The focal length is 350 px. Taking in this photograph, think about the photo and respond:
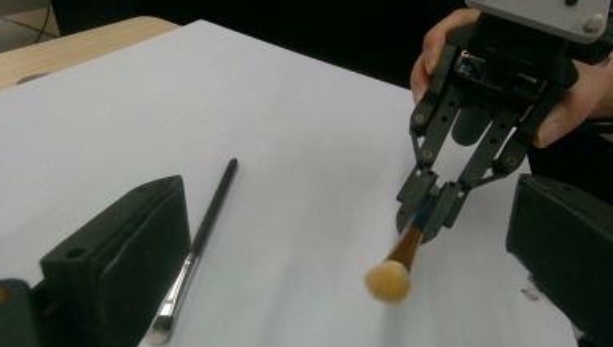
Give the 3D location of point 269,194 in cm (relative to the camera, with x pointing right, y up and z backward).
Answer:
(-2.9, -1.7, -28.0)

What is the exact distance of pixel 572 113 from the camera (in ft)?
0.62

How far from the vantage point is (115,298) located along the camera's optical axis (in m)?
0.06

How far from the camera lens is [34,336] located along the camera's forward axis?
0.05 metres

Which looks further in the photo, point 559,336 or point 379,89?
point 379,89

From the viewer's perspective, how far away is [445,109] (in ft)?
0.67

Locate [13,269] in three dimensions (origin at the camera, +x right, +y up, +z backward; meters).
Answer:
(-0.162, -0.053, -0.193)

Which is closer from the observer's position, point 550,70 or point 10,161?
point 550,70

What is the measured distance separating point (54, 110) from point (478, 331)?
37.6 centimetres

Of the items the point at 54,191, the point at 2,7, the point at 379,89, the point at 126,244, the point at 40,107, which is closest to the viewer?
the point at 126,244

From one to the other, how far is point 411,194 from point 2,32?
1977 mm

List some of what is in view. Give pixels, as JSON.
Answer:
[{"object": "dark handle", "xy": [403, 257]}, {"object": "silver ferrule", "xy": [177, 293]}]

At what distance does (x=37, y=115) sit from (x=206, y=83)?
0.527ft

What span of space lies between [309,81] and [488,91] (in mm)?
283

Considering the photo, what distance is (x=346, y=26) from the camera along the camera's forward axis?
1046 mm

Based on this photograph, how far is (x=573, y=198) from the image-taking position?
0.07 metres

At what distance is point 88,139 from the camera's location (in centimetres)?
28.4

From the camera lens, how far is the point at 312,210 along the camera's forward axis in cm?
27.7
